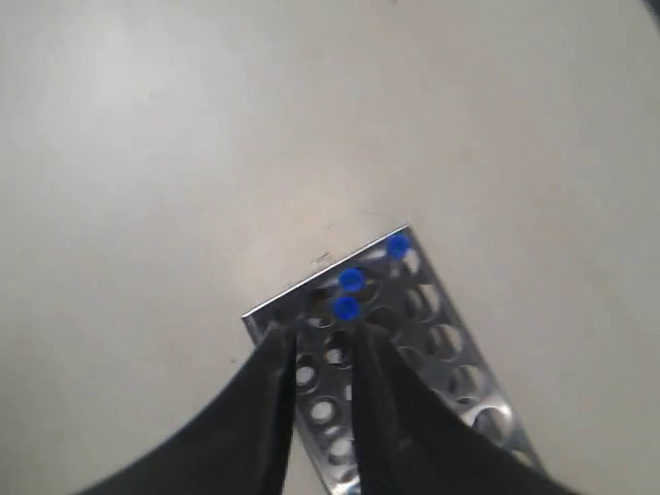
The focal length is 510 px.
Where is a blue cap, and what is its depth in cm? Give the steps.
Location: (344, 306)
Opposite edges: (332, 308), (359, 308)
Size in the image = 359 - 332 = 27 px
Actual size ≈ 1.6 cm
Distance = focal length · actual size / size in the image = 510 · 1.6 / 27 = 30.2 cm
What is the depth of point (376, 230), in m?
0.39
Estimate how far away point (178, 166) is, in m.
0.38
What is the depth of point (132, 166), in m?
0.38
